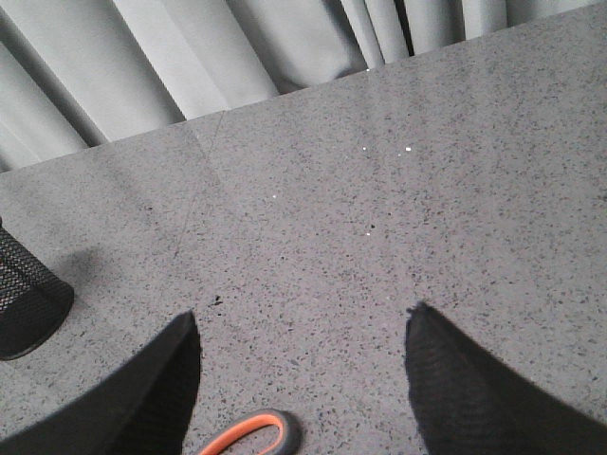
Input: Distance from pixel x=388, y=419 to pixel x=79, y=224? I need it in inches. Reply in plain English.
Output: As the crow flies, pixel x=79, y=224 to pixel x=388, y=419 is 16.0 in.
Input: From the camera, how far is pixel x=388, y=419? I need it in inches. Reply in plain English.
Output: The estimated depth of pixel x=388, y=419 from the camera is 10.2 in.
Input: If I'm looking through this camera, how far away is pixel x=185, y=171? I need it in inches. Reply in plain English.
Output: In camera coordinates, pixel x=185, y=171 has a depth of 20.6 in.
